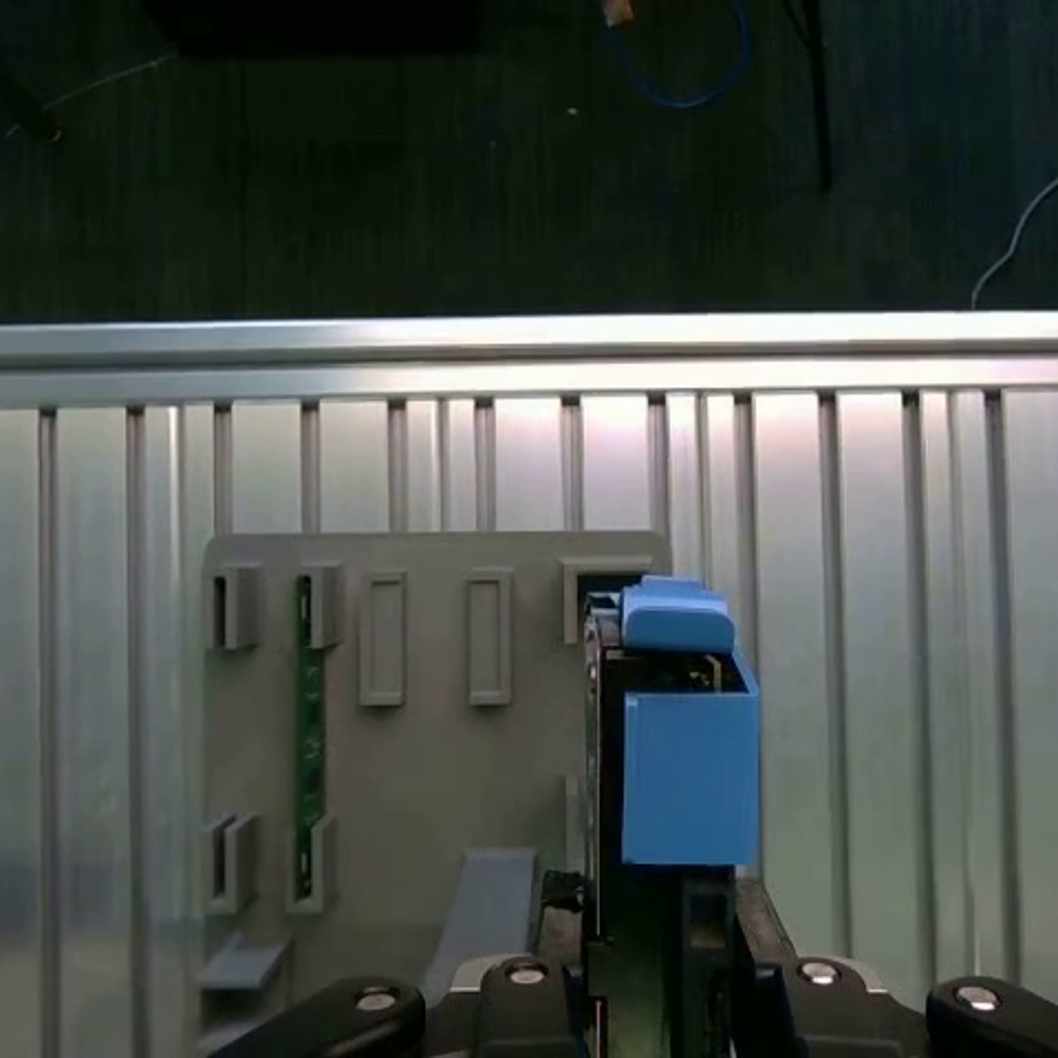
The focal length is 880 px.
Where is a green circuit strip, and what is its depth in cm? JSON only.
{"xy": [309, 732], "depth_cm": 36.7}
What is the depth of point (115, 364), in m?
0.39
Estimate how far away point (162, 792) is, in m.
0.39
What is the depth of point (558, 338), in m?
0.40
